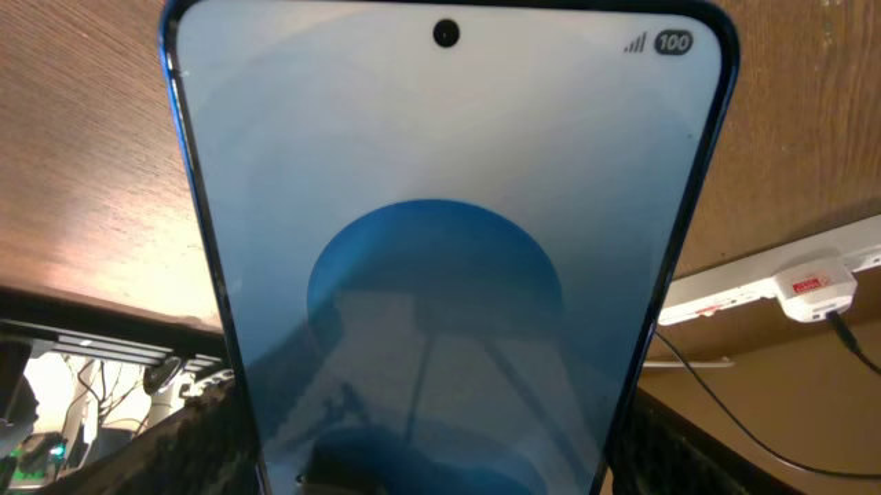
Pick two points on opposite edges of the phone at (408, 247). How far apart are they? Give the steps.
Real size: about 7.6 cm
Endpoints: (205, 247), (680, 247)
Size in pixels = 680 - 205 = 475 px
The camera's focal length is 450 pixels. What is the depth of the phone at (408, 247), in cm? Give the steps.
Distance from the camera = focal length * real size / size in pixels = 450 * 7.6 / 475 = 7.2 cm
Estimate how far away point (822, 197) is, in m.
0.325
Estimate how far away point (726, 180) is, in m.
0.294
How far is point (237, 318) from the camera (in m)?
0.078
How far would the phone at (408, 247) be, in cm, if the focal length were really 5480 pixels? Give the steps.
Distance from the camera = focal length * real size / size in pixels = 5480 * 7.6 / 475 = 87.7 cm
